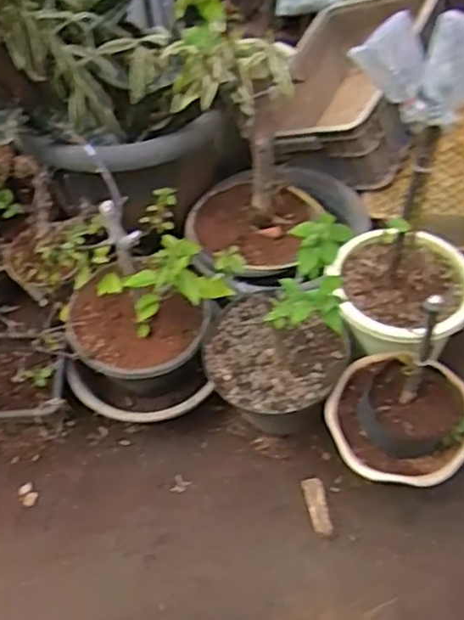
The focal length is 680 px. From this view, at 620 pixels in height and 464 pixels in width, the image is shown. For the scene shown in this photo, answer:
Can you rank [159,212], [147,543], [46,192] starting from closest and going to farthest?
[159,212]
[147,543]
[46,192]

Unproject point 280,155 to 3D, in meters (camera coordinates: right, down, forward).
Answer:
(0.106, -0.337, 1.503)

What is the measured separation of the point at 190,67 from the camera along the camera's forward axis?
1.23m

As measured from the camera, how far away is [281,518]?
51.34 inches

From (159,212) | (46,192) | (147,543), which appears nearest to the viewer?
(159,212)

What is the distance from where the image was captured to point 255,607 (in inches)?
47.39

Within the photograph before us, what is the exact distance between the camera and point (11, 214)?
5.021ft

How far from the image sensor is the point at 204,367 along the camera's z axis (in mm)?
1308

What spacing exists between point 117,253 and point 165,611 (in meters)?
0.66

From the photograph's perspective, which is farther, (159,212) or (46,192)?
(46,192)

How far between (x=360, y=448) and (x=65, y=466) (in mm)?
602

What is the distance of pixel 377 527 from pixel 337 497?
9.5 centimetres

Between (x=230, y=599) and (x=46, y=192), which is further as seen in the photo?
(x=46, y=192)

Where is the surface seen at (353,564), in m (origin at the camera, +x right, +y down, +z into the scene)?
(0.225, 0.470, 1.235)

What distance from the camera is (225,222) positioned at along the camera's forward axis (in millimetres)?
1495

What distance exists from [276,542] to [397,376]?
403 millimetres

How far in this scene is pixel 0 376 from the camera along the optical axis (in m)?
1.31

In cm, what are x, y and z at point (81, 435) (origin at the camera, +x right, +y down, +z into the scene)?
(-31.2, 25.8, 138.2)

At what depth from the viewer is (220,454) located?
136.9 centimetres

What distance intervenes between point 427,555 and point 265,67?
95.9 centimetres

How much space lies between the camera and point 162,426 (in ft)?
4.51

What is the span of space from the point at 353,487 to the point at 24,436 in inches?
27.00
